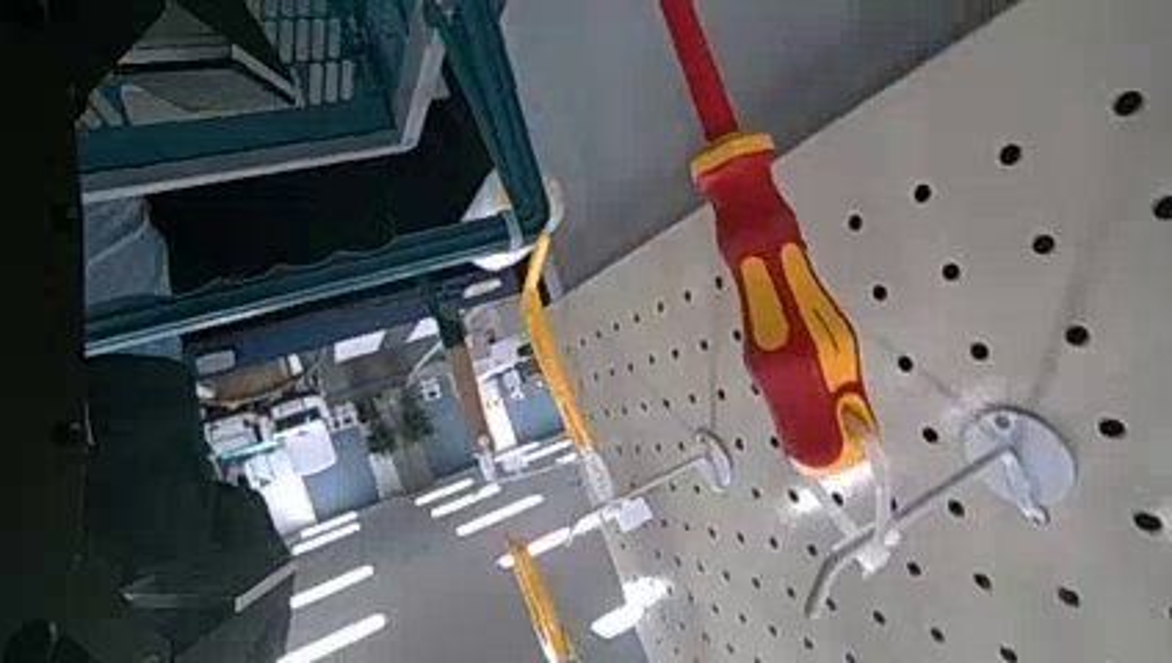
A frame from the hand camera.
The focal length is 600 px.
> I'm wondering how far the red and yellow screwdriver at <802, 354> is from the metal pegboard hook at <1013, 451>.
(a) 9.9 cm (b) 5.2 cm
a
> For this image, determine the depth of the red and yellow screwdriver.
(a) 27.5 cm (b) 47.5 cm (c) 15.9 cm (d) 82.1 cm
c
